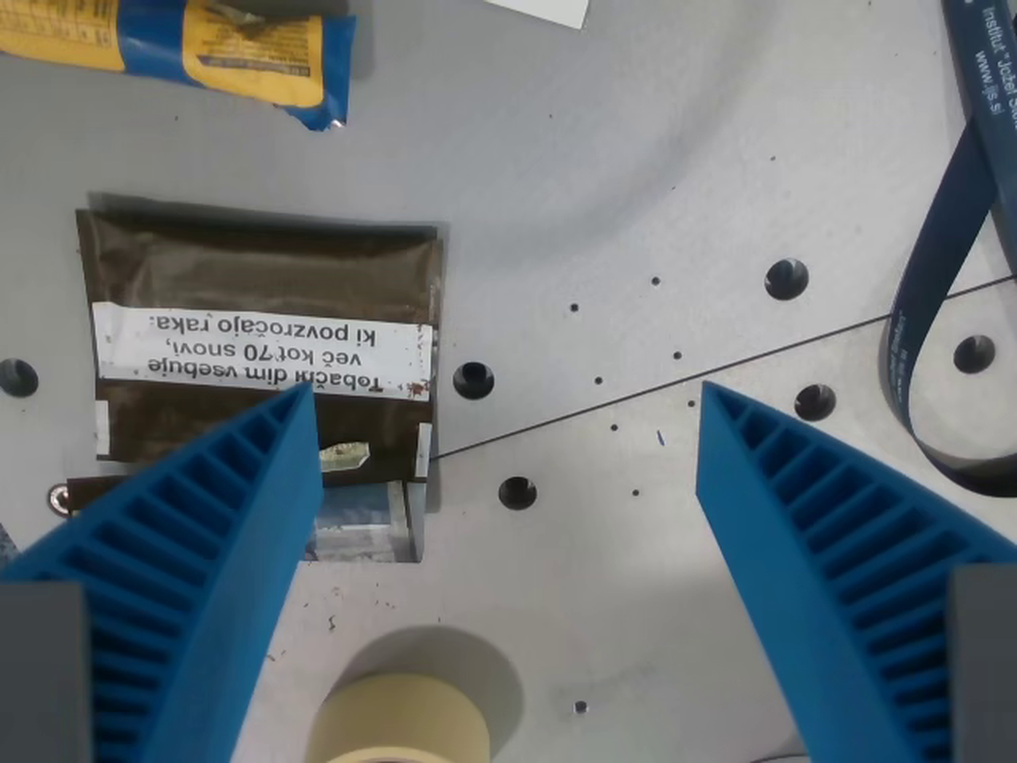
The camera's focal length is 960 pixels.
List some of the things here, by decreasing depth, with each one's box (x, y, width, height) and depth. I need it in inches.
1. beige tape roll: [305, 674, 184, 89]; 18.0 in
2. white paper: [415, 423, 17, 55]; 16.8 in
3. white paper: [95, 401, 15, 55]; 16.7 in
4. white paper: [92, 302, 342, 99]; 16.3 in
5. brown tobacco pouch: [78, 211, 364, 274]; 16.0 in
6. dark blue lanyard: [884, 0, 133, 498]; 15.2 in
7. yellow blue snack wrapper: [0, 0, 356, 130]; 13.5 in

